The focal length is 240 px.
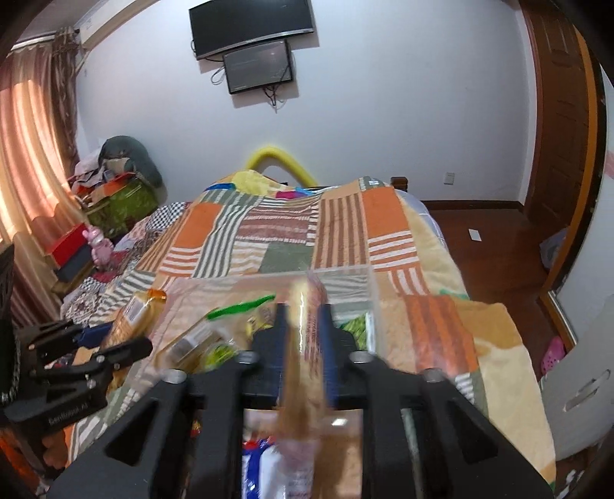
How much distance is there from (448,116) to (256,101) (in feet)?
4.107

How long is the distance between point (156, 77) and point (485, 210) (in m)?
2.680

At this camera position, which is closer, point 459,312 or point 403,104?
point 459,312

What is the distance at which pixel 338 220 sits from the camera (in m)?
0.590

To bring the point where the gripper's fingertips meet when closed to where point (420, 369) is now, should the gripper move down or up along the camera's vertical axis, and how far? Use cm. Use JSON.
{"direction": "down", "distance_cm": 7.4}

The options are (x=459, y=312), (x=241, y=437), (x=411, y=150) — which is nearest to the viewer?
(x=241, y=437)

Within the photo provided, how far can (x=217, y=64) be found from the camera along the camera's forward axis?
1.050 m

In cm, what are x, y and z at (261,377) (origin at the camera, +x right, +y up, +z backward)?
(-1.4, -4.3, -7.4)

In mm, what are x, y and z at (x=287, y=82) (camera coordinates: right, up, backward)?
(-75, 1015, -1115)

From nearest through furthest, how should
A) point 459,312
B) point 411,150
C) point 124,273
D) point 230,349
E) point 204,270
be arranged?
point 230,349
point 459,312
point 204,270
point 124,273
point 411,150

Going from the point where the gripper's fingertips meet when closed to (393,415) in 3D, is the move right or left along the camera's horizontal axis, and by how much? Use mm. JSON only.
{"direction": "right", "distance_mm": 25}

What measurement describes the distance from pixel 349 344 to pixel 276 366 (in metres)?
0.030

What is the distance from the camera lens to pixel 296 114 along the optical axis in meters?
1.264

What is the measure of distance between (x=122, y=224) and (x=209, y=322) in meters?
1.522

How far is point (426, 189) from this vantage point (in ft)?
4.921

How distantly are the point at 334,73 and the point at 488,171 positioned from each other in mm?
1355

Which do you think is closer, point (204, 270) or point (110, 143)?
point (204, 270)

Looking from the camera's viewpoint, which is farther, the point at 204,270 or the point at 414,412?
the point at 204,270

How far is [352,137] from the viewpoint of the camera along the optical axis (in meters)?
1.333

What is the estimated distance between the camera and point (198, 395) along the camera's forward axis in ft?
0.207

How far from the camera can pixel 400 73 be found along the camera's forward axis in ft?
3.352

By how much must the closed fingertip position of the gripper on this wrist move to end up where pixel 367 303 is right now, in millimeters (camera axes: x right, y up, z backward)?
(83, -23, -153)

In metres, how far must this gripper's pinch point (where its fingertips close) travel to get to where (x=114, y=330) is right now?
0.156

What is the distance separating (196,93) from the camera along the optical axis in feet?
3.828

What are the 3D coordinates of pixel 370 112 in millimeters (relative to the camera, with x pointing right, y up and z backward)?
(434, 884, -1216)

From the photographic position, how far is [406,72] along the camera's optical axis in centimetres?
101.1

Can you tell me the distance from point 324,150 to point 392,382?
1.521 m
